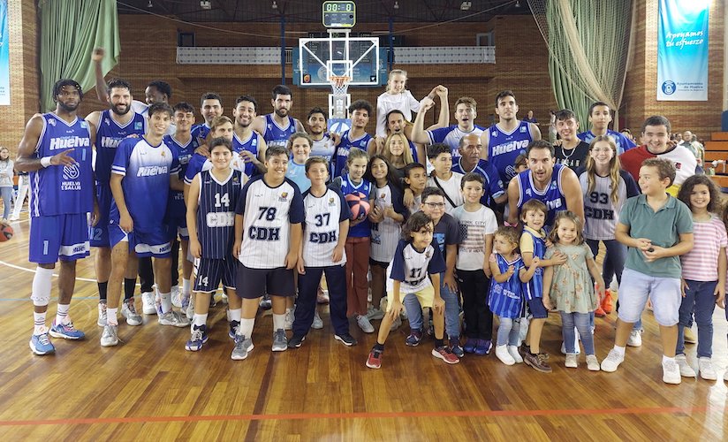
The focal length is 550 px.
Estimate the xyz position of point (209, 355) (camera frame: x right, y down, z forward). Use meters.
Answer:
(-1.06, 0.92, 3.79)

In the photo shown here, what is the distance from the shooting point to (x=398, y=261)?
143 inches

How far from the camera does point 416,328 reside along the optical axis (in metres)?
3.96

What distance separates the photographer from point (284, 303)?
3.90 meters

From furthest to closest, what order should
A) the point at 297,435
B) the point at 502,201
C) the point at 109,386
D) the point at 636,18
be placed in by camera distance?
1. the point at 636,18
2. the point at 502,201
3. the point at 109,386
4. the point at 297,435

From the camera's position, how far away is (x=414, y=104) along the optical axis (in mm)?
5375

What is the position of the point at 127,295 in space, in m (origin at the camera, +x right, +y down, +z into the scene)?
(-1.96, 0.62, 4.59)

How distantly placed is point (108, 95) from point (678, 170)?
4354 mm

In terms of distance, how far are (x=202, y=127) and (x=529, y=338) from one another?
306 centimetres

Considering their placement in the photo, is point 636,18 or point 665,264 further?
point 636,18

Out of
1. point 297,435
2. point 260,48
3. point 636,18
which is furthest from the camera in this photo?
point 260,48

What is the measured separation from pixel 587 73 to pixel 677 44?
3.37 m

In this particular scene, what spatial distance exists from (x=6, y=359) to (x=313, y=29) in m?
17.5

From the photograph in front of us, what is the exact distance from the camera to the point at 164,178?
421cm

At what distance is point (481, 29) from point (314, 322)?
17.8 metres

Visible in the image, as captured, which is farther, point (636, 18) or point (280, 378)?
point (636, 18)

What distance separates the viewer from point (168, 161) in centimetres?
423

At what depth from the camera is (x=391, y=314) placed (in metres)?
3.62

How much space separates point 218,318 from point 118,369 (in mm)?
1226

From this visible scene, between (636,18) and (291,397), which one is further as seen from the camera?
(636,18)

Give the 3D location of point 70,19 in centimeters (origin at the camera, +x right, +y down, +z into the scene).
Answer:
(-733, -504, 1380)

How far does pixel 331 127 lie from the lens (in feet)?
20.5

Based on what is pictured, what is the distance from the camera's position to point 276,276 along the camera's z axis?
376cm
